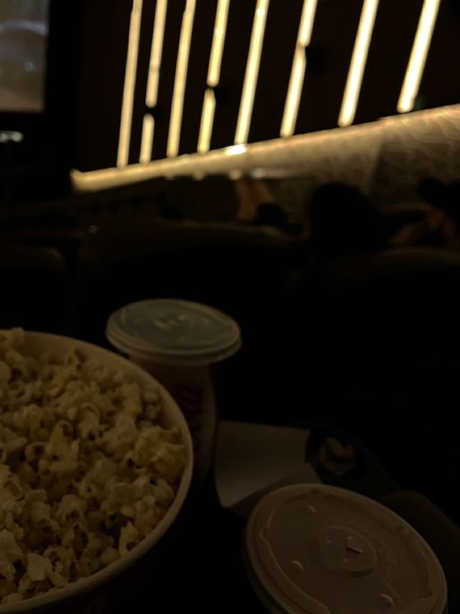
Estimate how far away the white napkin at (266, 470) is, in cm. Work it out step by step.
Opposite edges: (214, 478), (319, 478)
Physical size ≈ 11.5 cm
Apparent size = 319 - 214 = 105 px
Focal length ≈ 600 px
Depth = focal length × physical size / apparent size = 600 × 11.5 / 105 = 65.7 cm
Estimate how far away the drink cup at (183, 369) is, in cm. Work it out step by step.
Opposite edges: (109, 317), (209, 468)
Physical size ≈ 19.4 cm
Apparent size = √((209 - 109)² + (468 - 317)²) = 181 px
Depth = focal length × physical size / apparent size = 600 × 19.4 / 181 = 64.3 cm
